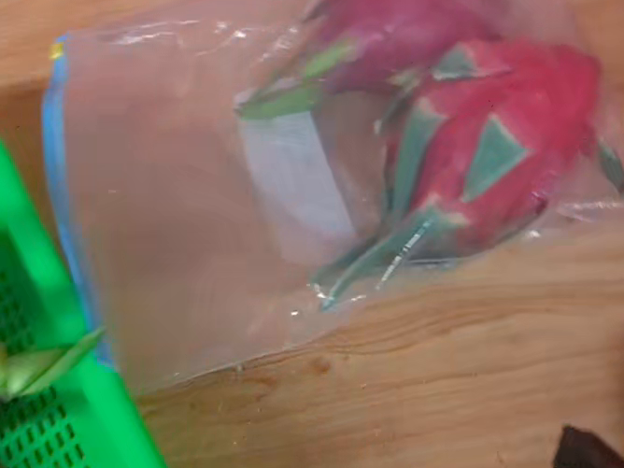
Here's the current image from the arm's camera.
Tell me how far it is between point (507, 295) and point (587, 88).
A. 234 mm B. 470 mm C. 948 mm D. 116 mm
D
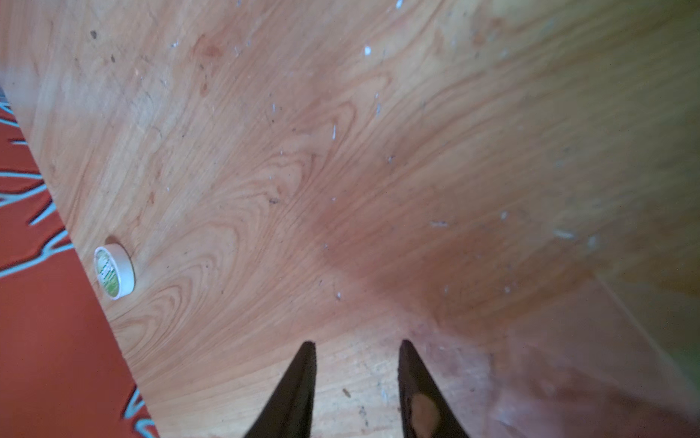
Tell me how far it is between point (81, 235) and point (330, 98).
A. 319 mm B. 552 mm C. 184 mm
A
